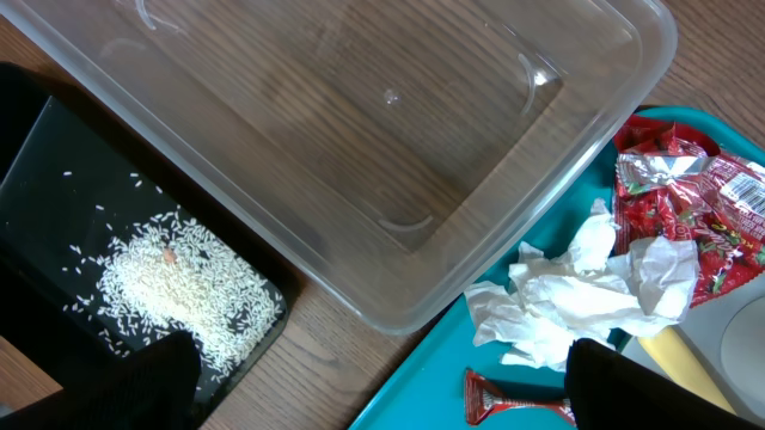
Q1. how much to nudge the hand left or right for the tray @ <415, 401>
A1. right 25 mm

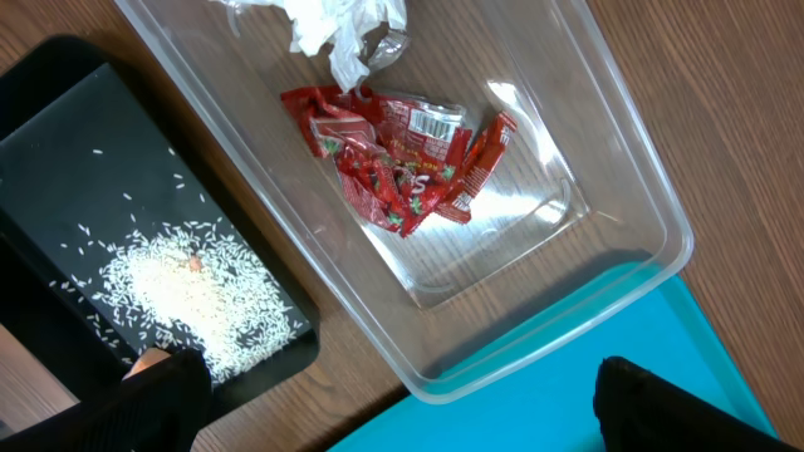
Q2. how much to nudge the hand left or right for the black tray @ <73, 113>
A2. left 238 mm

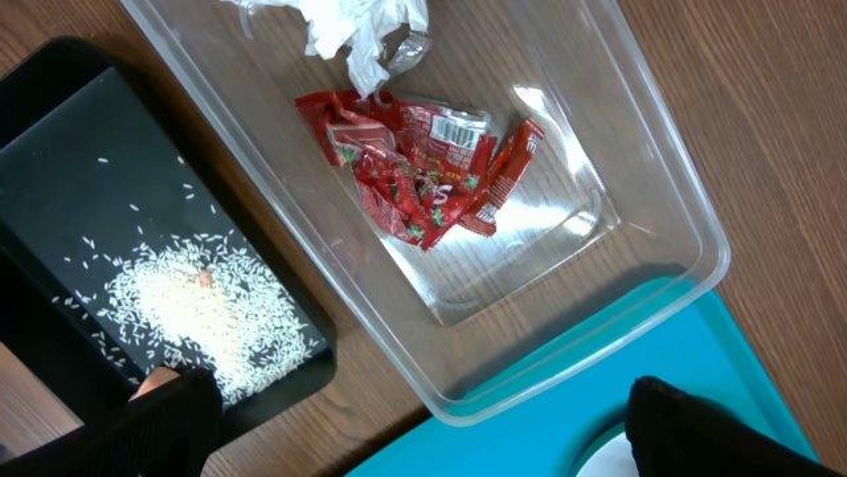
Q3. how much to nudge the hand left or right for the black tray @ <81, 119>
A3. left 235 mm

